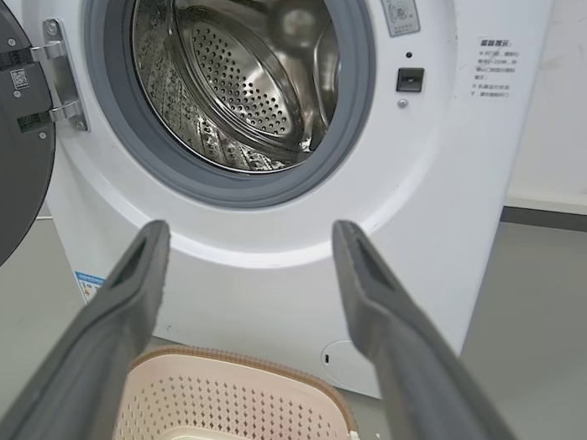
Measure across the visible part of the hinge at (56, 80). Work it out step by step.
Actual size ≈ 12.0 cm
Endpoints: (42, 24), (67, 121)
Apparent size = √((67 - 42)² + (121 - 24)²) = 100 px
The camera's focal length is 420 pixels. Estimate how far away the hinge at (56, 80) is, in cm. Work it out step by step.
Distance = focal length · actual size / apparent size = 420 · 12.0 / 100 = 50.4 cm
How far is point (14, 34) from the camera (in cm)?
46.4
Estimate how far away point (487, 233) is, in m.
0.412
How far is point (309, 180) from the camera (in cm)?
47.8
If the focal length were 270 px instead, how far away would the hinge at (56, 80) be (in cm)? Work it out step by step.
Distance = focal length · actual size / apparent size = 270 · 12.0 / 100 = 32.4 cm
